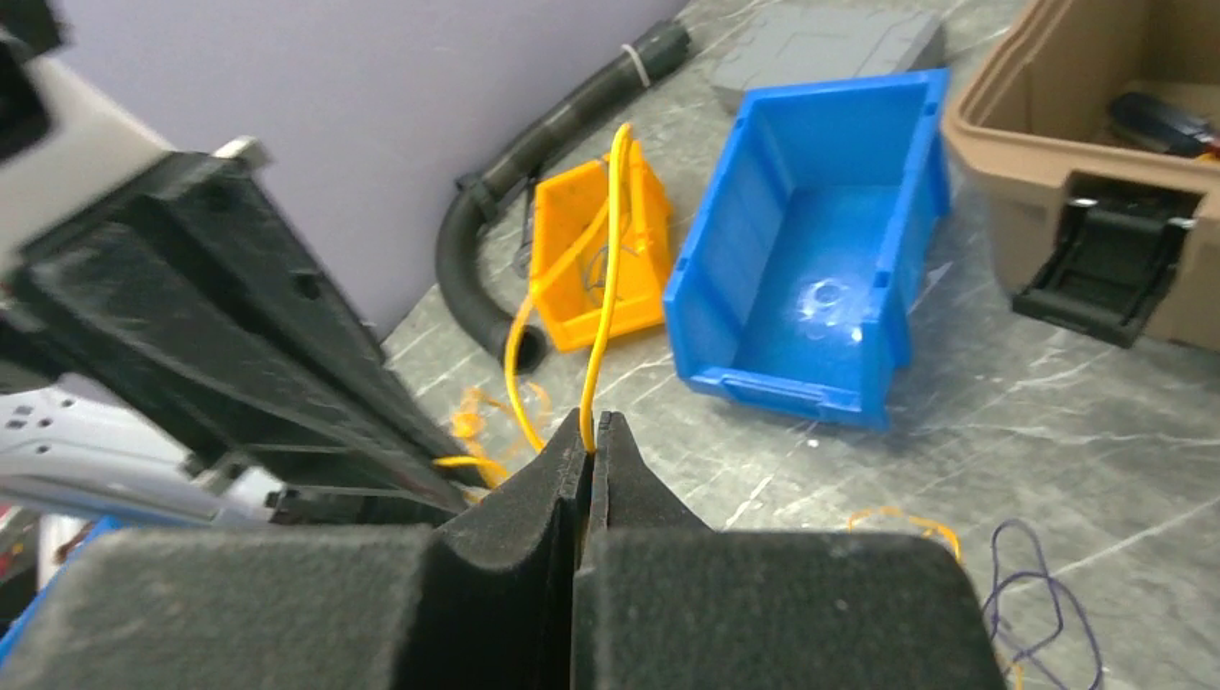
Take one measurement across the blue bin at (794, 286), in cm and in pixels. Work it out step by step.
Real span ≈ 25.0 cm
Edge pixels: (766, 408), (850, 81)
Span in pixels = sqrt((850 - 766)^2 + (408 - 81)^2) = 338 px
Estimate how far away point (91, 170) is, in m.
0.163
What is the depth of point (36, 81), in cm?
14.7
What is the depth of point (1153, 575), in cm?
33.8
